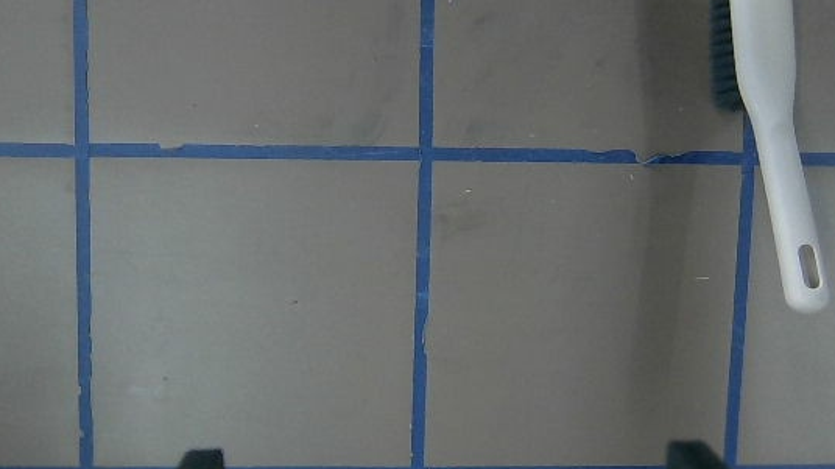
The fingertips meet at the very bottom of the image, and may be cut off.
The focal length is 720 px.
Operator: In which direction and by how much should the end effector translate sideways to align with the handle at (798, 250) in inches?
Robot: 9.7 in right
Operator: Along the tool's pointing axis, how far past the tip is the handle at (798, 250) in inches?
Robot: 11.7 in
